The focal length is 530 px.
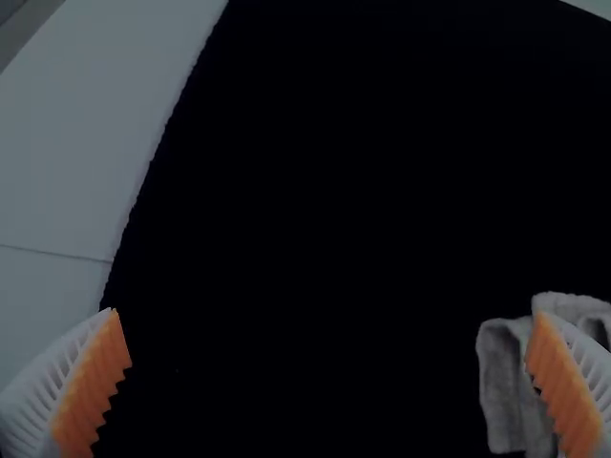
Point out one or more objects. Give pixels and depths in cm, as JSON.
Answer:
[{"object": "towel", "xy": [506, 373], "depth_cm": 23.6}]

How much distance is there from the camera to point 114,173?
31.4 centimetres

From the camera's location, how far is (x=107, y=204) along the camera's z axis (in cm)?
29.8

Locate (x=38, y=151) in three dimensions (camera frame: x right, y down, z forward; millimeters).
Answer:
(-212, -63, 317)

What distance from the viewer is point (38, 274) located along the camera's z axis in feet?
0.855

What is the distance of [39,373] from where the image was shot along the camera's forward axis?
89 millimetres

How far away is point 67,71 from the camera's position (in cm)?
37.7

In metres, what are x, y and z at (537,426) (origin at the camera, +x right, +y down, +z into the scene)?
(0.097, 0.090, 0.218)

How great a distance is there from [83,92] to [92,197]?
121 millimetres

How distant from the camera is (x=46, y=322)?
9.57 inches

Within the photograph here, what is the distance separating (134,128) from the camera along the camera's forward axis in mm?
341

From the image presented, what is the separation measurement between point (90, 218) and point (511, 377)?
254mm

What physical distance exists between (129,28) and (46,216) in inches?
9.24

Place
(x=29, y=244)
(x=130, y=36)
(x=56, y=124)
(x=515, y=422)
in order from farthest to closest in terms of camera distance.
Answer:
(x=130, y=36) → (x=56, y=124) → (x=29, y=244) → (x=515, y=422)

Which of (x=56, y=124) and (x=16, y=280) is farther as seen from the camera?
(x=56, y=124)

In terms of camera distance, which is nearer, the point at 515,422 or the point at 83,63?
the point at 515,422

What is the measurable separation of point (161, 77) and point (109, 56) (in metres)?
0.068

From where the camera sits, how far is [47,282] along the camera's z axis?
0.258 metres
